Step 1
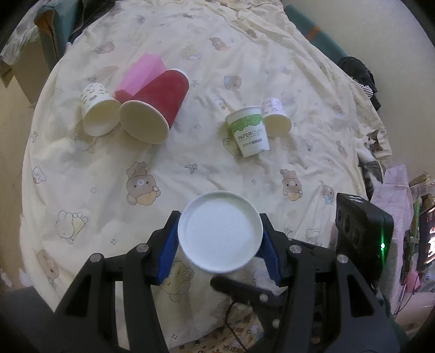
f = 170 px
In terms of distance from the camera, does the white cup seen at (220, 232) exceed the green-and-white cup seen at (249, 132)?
No.
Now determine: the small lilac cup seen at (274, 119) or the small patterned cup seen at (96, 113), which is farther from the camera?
The small lilac cup.
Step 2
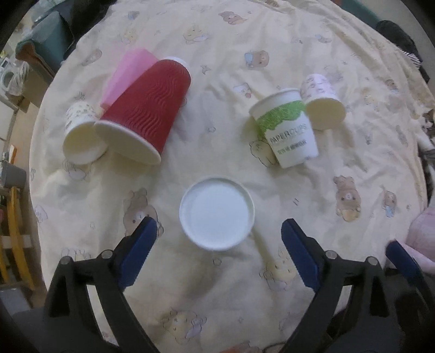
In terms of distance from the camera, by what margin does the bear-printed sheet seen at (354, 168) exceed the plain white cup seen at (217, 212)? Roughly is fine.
9 cm.
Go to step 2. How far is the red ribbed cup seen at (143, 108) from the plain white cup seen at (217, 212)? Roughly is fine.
12 cm.
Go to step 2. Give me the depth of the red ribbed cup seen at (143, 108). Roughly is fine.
14 cm.
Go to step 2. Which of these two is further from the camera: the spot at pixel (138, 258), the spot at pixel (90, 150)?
The spot at pixel (90, 150).
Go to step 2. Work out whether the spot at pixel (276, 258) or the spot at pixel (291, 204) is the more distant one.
The spot at pixel (291, 204).
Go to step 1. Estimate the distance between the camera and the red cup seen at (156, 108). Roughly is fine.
19 cm.
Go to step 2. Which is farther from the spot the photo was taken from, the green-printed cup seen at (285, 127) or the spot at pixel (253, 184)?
The spot at pixel (253, 184).
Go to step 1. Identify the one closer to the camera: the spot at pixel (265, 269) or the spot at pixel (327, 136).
The spot at pixel (265, 269).
